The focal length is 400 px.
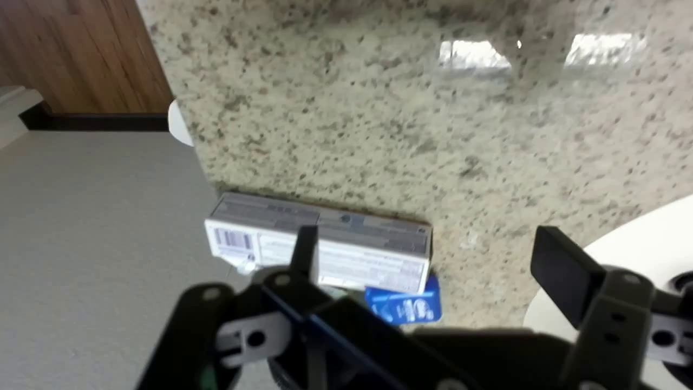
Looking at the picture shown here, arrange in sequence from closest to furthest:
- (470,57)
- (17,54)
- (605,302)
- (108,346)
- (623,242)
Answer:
(605,302)
(470,57)
(623,242)
(108,346)
(17,54)

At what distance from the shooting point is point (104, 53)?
1.20 metres

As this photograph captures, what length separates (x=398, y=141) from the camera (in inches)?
8.53

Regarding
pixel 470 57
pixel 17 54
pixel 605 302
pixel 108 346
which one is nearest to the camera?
pixel 605 302

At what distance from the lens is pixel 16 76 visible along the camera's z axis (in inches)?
53.07

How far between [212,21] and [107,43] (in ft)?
4.05

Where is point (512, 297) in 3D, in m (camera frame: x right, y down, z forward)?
(0.115, 0.072, 0.281)

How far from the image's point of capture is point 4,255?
2.908 ft

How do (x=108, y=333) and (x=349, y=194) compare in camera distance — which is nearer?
(x=349, y=194)

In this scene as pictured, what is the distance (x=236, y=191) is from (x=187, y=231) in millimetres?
685

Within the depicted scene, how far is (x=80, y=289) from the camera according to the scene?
0.78 m

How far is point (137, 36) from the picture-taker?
1139mm

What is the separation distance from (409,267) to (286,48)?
0.14 metres

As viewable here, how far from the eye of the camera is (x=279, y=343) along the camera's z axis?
117 mm

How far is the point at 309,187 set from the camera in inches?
9.91

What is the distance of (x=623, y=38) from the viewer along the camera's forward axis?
0.16 meters

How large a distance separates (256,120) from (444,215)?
0.413 ft

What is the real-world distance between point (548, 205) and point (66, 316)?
0.84 meters

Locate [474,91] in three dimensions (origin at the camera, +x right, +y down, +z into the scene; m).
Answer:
(0.059, -0.050, 0.190)

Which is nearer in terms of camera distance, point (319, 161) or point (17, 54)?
point (319, 161)

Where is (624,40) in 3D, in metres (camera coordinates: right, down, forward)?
(0.113, -0.064, 0.163)

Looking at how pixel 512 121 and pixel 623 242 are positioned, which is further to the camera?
pixel 623 242

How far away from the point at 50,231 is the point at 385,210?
1.00 metres
